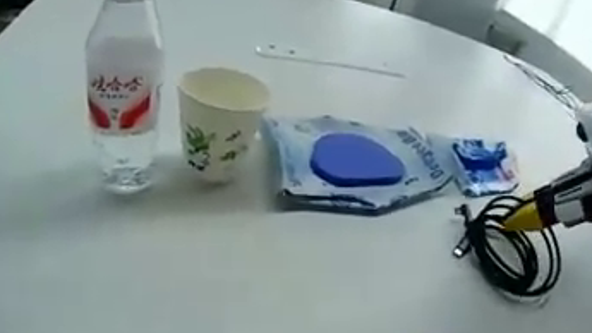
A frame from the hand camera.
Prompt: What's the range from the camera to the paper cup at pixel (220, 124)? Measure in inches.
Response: about 10.0 inches

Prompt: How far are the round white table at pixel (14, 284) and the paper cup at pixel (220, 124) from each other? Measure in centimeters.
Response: about 18.9 centimeters

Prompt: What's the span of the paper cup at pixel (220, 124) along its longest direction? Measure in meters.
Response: about 0.095 meters

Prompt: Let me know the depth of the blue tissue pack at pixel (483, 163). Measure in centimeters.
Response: about 45.0 centimeters

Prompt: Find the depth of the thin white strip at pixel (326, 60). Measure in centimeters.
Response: about 58.9 centimeters

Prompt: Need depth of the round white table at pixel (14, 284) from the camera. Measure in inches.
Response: about 6.8 inches

